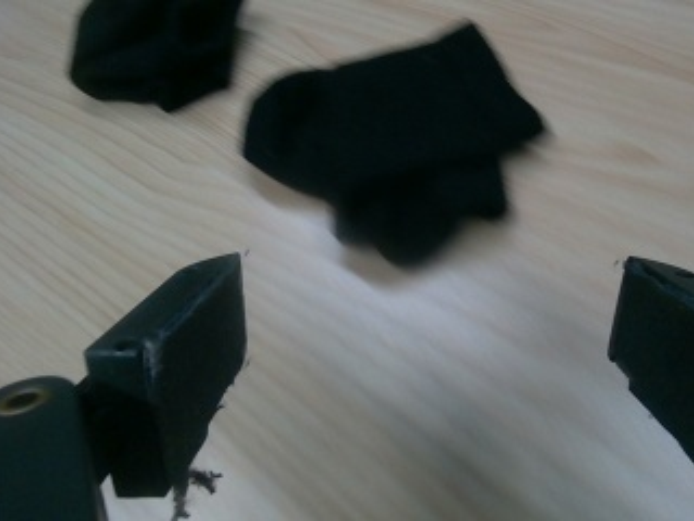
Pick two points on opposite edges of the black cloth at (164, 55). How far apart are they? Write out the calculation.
Real span: about 7.2 cm
Edge pixels: (74, 55), (230, 55)
Span in pixels = 230 - 74 = 156 px
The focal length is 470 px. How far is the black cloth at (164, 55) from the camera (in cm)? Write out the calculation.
Distance = focal length * real span / span in pixels = 470 * 7.2 / 156 = 21.7 cm
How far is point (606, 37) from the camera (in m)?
0.227
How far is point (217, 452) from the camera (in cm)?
14.0
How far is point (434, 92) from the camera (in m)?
0.188
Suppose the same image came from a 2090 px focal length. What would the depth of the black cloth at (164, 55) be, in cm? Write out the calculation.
Distance = focal length * real span / span in pixels = 2090 * 7.2 / 156 = 96.5 cm
